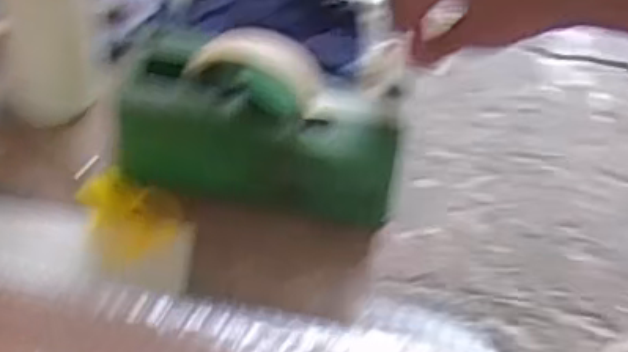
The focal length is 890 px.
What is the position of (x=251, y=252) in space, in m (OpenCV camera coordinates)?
(-0.045, 0.054, 0.638)

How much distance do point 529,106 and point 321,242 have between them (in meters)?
1.306

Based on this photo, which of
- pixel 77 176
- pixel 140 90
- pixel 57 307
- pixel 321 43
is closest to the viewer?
pixel 57 307

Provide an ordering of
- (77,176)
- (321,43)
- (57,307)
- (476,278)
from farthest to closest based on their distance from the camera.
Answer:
1. (476,278)
2. (321,43)
3. (77,176)
4. (57,307)

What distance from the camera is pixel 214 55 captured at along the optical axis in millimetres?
578

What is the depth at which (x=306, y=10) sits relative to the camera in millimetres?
759

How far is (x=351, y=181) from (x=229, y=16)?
0.208 m

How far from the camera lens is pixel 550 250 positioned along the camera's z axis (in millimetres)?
1666

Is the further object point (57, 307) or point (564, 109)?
point (564, 109)

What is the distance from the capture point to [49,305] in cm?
53.8

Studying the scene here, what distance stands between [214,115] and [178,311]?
14.0 centimetres

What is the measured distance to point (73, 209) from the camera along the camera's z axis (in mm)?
637

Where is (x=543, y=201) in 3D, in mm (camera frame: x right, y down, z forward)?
(438, 48, 1736)

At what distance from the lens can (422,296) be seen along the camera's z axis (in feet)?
5.156

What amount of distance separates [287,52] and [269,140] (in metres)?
0.063

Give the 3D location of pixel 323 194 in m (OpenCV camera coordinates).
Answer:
(0.006, 0.013, 0.633)

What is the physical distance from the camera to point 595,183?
5.840 feet

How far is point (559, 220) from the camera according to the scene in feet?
5.631

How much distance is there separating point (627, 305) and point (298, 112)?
1.185 m

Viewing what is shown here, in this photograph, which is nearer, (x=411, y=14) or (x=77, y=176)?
(x=411, y=14)

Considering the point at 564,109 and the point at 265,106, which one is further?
the point at 564,109

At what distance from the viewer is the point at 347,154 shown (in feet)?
2.006

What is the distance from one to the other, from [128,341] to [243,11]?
0.326 metres
